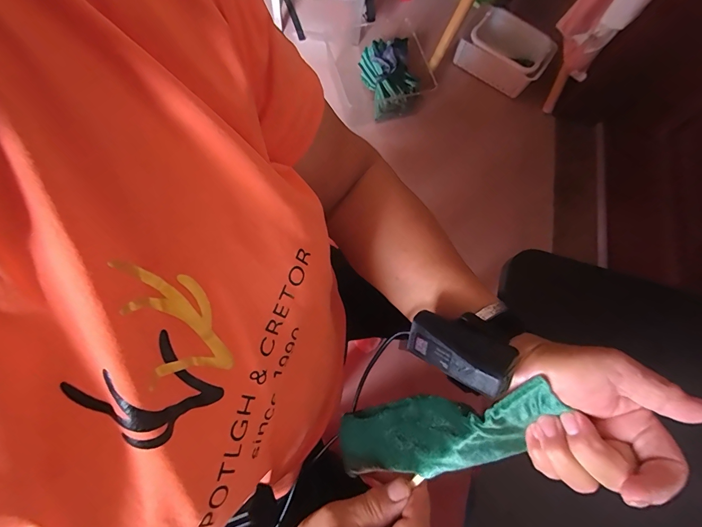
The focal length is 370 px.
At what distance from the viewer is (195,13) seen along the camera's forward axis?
0.528 ft

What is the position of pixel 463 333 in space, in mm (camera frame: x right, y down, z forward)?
(74, 47, 246)

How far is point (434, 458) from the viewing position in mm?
256

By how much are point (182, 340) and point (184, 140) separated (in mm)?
95

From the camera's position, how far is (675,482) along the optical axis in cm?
21.5

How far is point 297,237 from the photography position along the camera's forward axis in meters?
0.22

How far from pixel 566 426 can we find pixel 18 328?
30.1cm

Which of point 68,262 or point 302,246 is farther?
point 302,246

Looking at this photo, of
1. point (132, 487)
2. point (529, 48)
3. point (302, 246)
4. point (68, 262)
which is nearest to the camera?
point (68, 262)

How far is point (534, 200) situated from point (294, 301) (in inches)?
48.91

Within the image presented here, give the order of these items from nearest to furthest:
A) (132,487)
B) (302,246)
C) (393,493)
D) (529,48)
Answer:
1. (132,487)
2. (302,246)
3. (393,493)
4. (529,48)

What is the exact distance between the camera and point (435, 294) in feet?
0.95

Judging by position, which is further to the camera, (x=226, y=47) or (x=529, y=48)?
(x=529, y=48)

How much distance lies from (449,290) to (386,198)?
9.2 cm

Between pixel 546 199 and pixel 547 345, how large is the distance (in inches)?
45.75

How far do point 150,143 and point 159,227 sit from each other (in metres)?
0.04

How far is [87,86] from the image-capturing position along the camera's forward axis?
138 millimetres

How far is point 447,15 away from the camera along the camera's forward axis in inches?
61.65

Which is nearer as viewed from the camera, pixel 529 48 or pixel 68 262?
pixel 68 262

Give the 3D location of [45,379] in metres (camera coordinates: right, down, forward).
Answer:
(-0.119, 0.045, 0.139)

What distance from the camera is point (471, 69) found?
141.8cm

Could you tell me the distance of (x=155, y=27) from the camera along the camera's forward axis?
0.15 m

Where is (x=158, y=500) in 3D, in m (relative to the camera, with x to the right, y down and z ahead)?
(-0.090, 0.111, 0.168)
